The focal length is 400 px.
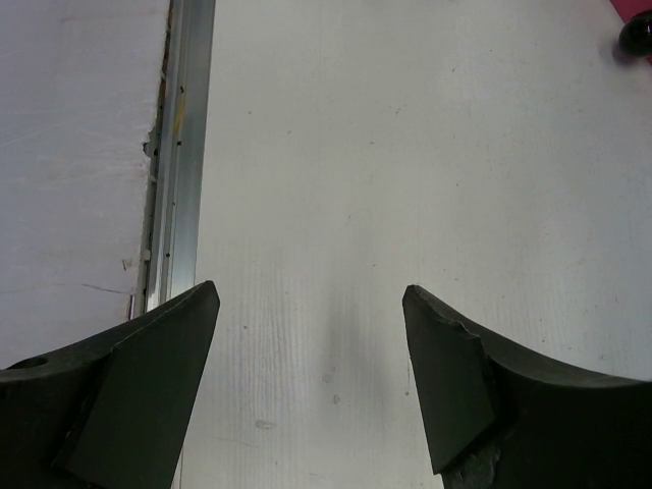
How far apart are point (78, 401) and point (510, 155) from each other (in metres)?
0.305

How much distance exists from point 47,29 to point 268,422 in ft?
1.300

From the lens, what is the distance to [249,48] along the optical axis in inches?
13.20

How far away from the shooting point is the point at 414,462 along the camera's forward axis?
0.847 ft

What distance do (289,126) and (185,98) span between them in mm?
100

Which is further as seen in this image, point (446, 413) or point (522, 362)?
point (446, 413)

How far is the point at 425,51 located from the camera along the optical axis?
31.9 centimetres

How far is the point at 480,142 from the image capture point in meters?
0.299

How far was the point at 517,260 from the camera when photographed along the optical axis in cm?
27.9

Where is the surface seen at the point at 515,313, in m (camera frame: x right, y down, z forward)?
(0.130, 0.043, 0.272)

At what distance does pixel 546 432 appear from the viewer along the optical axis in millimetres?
57

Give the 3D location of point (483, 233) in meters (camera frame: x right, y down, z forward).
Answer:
(0.112, -0.012, 0.285)

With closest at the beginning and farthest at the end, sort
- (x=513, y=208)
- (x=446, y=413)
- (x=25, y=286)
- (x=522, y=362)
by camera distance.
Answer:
(x=522, y=362) → (x=446, y=413) → (x=513, y=208) → (x=25, y=286)

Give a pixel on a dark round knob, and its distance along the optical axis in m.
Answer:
(636,39), 0.278 m

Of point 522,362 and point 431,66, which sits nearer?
point 522,362

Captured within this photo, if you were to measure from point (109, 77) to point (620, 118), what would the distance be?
0.413 m

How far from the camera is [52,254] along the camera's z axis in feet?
1.021

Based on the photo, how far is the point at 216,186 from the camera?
312 mm
